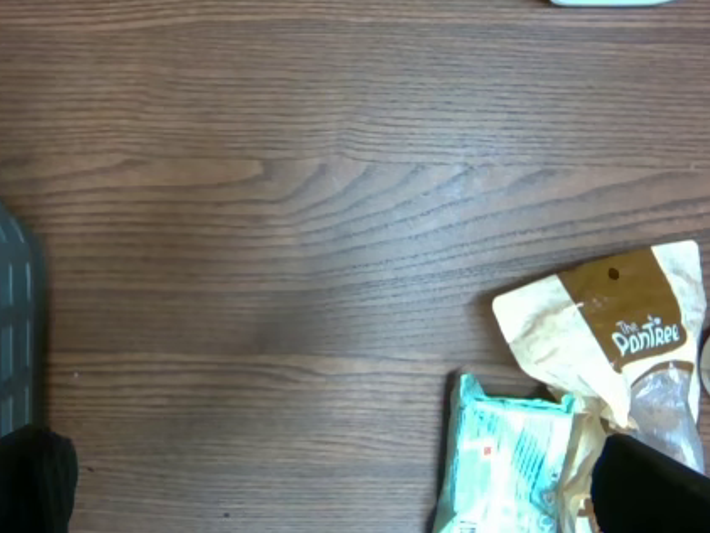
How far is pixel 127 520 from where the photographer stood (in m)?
0.342

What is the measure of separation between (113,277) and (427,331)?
0.660ft

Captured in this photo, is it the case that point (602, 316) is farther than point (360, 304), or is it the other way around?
point (360, 304)

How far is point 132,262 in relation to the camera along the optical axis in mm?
337

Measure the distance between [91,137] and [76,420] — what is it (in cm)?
17.9

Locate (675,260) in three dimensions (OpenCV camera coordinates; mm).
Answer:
(203, -4, 356)

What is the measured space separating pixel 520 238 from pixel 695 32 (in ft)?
0.579

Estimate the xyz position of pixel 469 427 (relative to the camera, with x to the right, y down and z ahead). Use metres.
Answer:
(0.068, 0.096, 0.330)

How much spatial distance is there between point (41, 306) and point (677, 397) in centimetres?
38.8

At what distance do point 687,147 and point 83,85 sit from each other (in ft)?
1.273

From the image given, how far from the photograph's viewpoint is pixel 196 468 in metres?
0.344

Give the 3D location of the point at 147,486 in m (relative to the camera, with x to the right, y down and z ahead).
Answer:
(-0.133, 0.140, 0.342)

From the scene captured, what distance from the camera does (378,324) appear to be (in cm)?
35.1

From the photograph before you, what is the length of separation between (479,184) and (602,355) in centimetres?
12.5

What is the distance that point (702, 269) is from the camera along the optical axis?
368 millimetres

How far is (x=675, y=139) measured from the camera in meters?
0.364

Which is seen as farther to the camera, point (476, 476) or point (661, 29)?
point (661, 29)

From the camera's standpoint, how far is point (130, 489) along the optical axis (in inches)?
13.43

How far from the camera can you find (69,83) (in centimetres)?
33.1

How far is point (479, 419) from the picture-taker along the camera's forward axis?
32.9 centimetres
